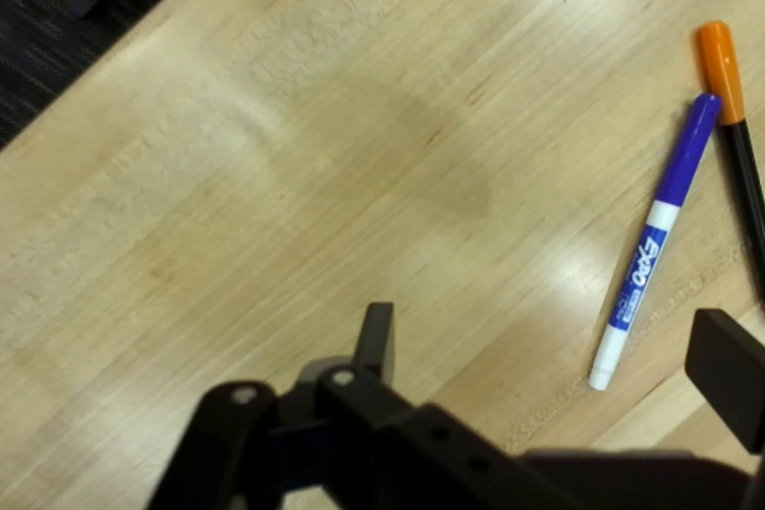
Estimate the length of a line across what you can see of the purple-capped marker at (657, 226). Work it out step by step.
True span ≈ 13.5 cm
Edges: (594, 387), (711, 94)
Span in the image = √((711 - 594)² + (387 - 94)²) = 315 px
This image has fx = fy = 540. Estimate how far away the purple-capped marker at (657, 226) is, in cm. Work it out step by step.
Depth = focal length · true span / span in the image = 540 · 13.5 / 315 = 23.1 cm
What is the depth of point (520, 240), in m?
0.230
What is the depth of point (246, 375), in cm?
22.6
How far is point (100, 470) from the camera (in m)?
0.226
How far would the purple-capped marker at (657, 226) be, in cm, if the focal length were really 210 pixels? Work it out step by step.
Depth = focal length · true span / span in the image = 210 · 13.5 / 315 = 9.0 cm
